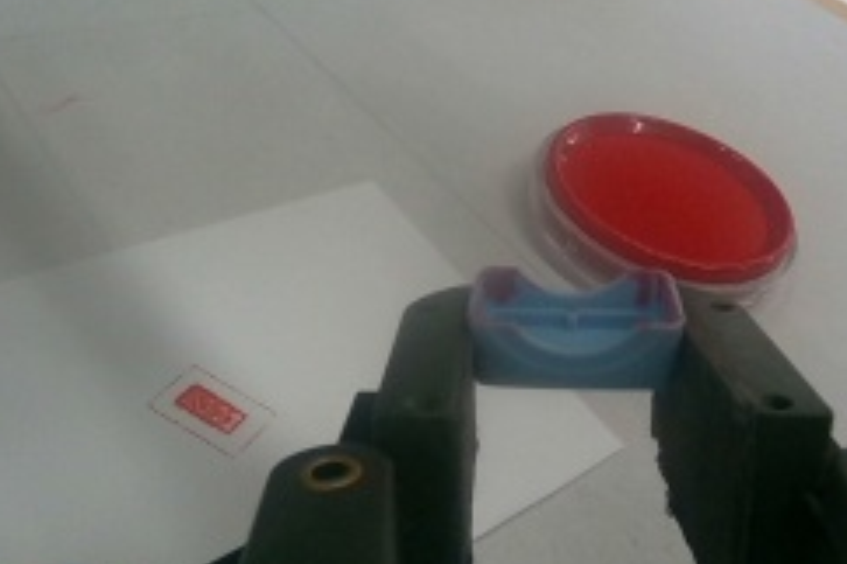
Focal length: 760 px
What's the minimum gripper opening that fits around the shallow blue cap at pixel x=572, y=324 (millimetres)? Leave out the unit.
10
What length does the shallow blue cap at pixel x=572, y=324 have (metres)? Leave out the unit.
0.022
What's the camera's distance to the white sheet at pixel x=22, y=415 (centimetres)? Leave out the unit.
14.3
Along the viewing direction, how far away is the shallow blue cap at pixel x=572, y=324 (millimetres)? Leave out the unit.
81
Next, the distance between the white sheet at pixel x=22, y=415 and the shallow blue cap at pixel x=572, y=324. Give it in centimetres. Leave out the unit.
11.8
